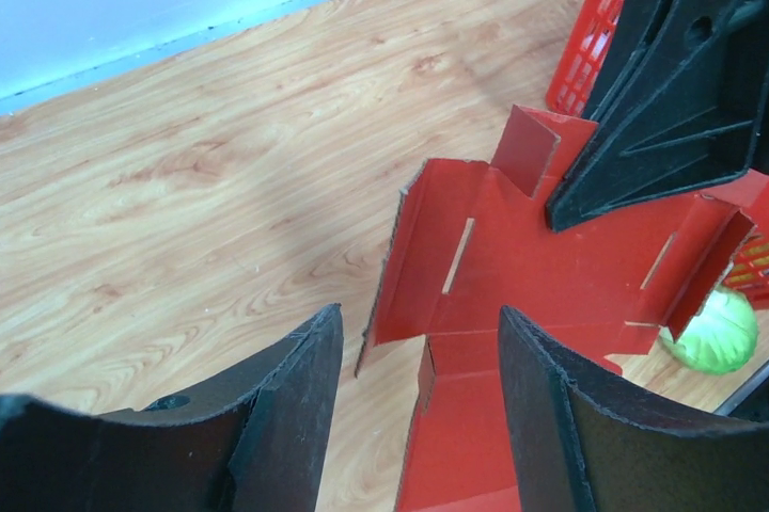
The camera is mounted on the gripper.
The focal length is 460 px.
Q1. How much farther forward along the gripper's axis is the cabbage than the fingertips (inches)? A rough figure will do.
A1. 6 inches

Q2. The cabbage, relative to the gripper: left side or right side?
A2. right

